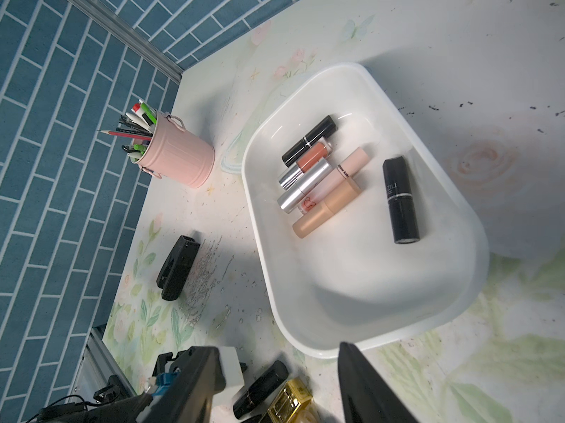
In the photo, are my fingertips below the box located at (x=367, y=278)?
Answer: Yes.
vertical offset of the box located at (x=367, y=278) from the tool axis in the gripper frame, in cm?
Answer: Move 6.5cm down.
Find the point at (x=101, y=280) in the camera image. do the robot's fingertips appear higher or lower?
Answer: In the camera image, the robot's fingertips appear lower than the point at (x=101, y=280).
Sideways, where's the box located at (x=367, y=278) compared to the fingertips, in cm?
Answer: 9.4cm right, approximately.
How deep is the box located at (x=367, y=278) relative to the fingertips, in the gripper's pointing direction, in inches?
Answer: Looks like 4.9in.
